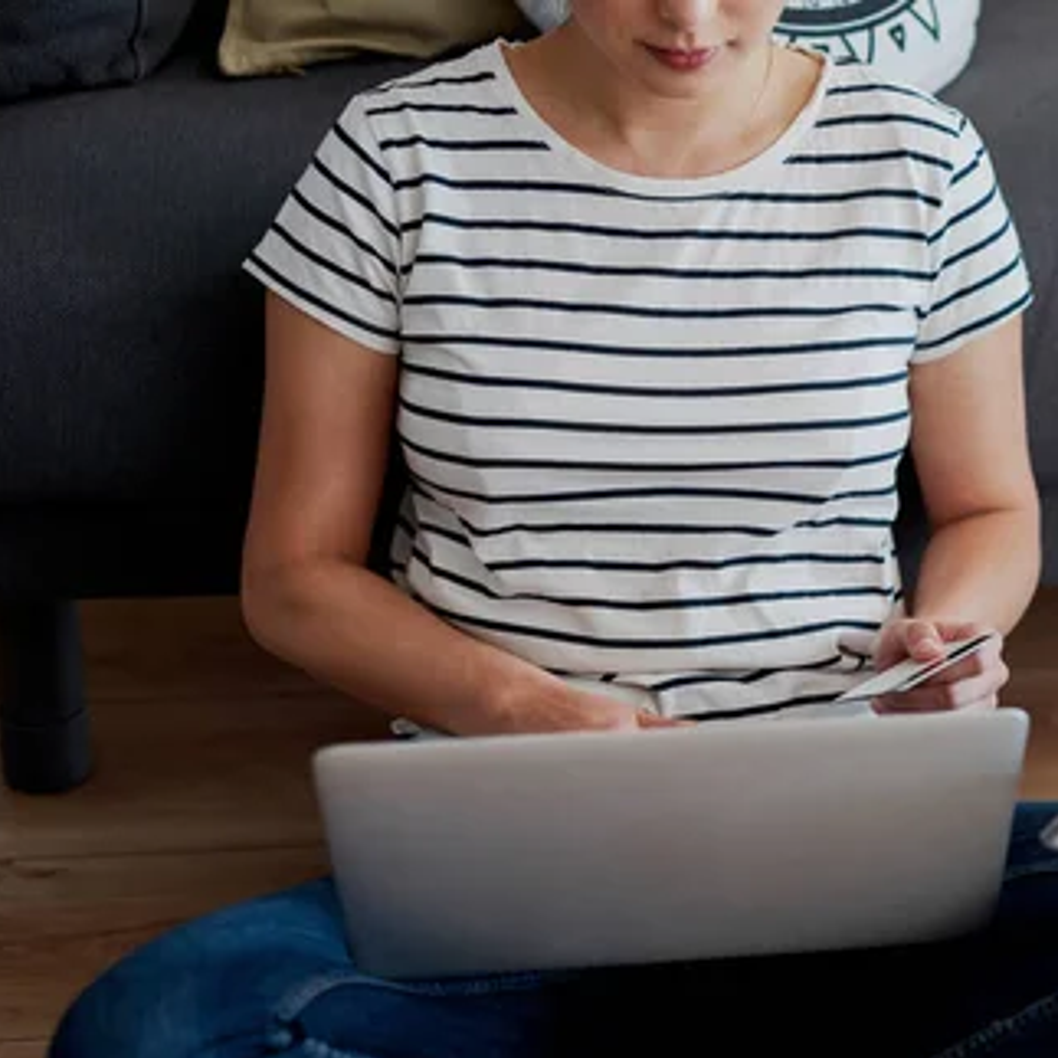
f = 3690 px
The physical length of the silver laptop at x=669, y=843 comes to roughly 0.3 m.
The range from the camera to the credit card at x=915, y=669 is 1.9 m.
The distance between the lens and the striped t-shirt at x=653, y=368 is 2.0 m.
